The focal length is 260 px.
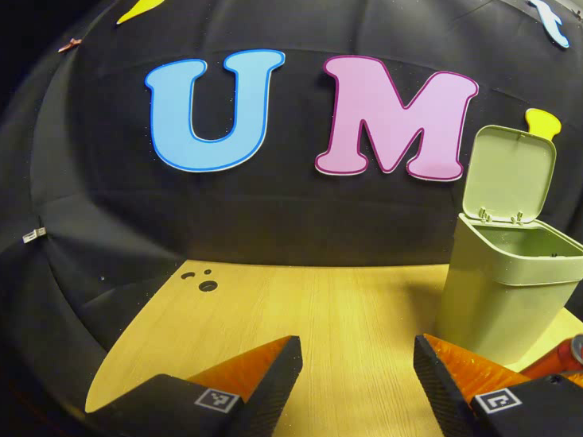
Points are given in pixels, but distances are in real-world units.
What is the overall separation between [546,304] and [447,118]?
0.473 metres

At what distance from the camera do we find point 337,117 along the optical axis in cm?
47.8

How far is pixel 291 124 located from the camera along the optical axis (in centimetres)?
49.5

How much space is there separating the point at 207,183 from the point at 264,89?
268mm

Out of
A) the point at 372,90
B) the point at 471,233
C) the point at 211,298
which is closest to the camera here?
the point at 471,233

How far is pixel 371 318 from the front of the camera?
1.621 ft

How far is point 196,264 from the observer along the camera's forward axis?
0.750 metres

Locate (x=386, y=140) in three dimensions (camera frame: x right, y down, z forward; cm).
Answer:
(19.3, -19.1, 48.5)

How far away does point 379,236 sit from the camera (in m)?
0.610

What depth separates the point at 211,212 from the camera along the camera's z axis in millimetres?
618

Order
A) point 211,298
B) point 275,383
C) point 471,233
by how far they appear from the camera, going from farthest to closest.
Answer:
1. point 211,298
2. point 471,233
3. point 275,383

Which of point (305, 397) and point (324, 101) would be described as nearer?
point (305, 397)

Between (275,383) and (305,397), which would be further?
(305,397)

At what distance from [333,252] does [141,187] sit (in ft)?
1.808

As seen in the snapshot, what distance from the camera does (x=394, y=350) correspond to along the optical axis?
392mm

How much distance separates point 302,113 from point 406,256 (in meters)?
0.493

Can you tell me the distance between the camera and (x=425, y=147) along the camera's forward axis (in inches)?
18.88

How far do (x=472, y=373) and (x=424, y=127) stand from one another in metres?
0.535

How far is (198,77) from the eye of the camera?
45.2 cm

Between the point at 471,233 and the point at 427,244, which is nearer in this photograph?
the point at 471,233

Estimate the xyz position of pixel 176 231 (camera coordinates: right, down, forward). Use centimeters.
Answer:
(-32.3, 3.7, 66.1)

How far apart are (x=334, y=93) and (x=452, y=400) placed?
544 millimetres

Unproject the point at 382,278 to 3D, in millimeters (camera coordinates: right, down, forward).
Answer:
(242, 185, 635)
